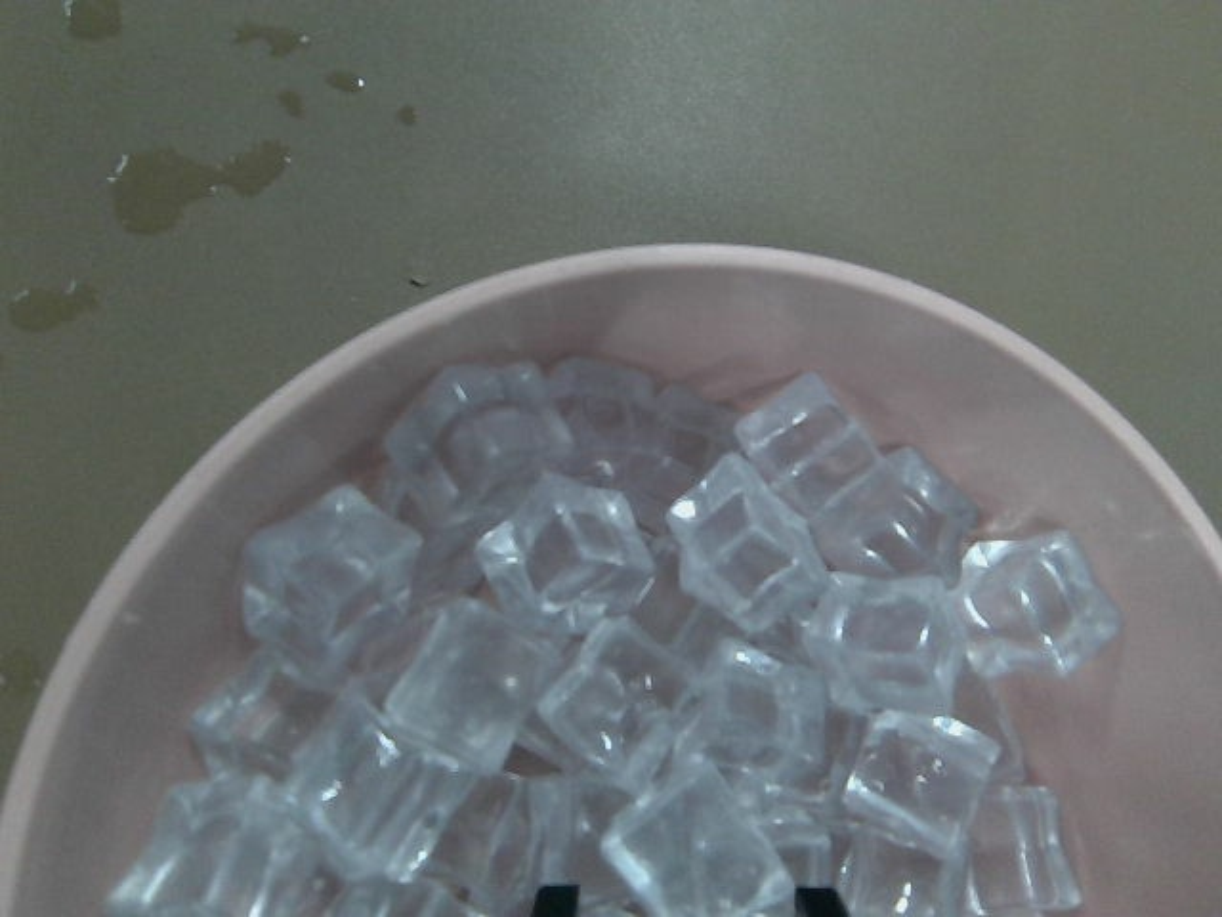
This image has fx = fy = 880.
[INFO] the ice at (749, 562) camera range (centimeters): 17
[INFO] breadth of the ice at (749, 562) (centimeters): 3
